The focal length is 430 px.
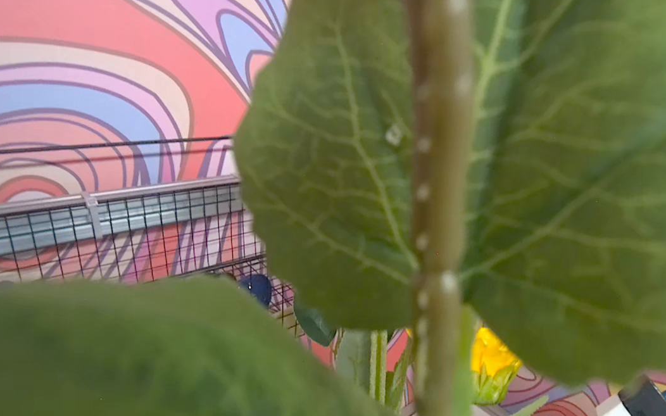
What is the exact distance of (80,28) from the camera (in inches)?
16.76

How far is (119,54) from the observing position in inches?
17.50

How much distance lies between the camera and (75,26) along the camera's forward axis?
1.388 ft

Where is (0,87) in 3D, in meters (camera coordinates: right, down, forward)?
(-0.254, -0.087, 0.406)

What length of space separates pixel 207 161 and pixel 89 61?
0.128m

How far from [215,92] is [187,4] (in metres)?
0.078

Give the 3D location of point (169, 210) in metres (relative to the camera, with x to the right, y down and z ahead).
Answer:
(-0.152, 0.004, 0.457)

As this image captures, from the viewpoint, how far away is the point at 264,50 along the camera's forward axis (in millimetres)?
515

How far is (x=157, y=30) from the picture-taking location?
1.495 feet

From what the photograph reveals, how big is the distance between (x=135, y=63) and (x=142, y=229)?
0.145m

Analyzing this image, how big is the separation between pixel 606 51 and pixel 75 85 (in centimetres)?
46.5

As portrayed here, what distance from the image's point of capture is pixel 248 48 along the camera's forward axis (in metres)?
0.505

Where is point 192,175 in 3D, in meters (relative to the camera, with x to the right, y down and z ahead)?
(-0.142, -0.030, 0.499)

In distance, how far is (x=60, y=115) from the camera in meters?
0.430

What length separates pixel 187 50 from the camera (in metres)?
0.473

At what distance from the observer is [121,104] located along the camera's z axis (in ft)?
1.482
